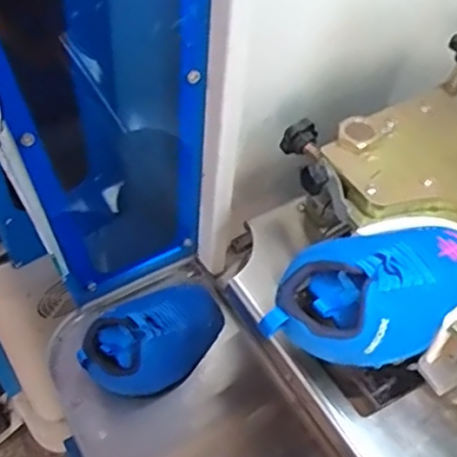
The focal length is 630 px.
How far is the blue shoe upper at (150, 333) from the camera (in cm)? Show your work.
Edge pixels: (91, 378), (217, 303)
Actual size ≈ 16.2 cm
Apparent size = √((217 − 91)² + (378 − 303)²) = 147 px
Distance = focal length × actual size ÷ apparent size = 630 × 16.2 ÷ 147 = 69.4 cm
